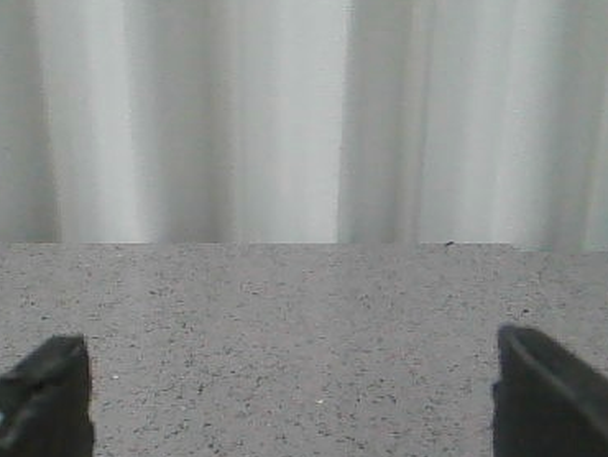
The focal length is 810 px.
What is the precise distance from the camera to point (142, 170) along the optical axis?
0.634m

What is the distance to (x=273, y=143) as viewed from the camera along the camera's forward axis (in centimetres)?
64.0

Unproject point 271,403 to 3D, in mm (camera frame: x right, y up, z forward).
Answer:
(-18, -96, 451)

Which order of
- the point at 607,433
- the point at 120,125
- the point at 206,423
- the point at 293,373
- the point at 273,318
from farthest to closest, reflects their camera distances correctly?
1. the point at 120,125
2. the point at 273,318
3. the point at 293,373
4. the point at 206,423
5. the point at 607,433

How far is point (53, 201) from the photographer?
660mm

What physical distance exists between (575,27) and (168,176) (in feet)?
1.080

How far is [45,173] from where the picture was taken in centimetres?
65.4

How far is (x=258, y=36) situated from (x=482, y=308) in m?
0.258

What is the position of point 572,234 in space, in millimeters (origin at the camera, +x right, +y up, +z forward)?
(221, -4, 674)

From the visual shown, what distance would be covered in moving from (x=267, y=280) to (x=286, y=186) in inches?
3.78

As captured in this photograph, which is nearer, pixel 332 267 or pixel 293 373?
pixel 293 373

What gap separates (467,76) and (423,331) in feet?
0.683

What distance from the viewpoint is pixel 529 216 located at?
651 mm

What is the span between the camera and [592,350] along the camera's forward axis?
1.672 ft

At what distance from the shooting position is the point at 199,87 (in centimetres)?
62.5

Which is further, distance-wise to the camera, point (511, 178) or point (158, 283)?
point (511, 178)

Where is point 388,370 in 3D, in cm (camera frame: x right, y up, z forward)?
(5.0, -8.4, 48.5)

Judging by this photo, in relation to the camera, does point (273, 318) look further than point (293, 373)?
Yes

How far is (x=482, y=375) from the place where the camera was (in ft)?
1.579

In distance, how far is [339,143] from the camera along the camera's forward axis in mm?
622

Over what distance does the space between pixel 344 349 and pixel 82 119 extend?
11.05 inches

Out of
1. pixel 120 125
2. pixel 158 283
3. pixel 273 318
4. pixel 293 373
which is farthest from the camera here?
pixel 120 125

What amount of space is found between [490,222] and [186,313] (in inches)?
10.56
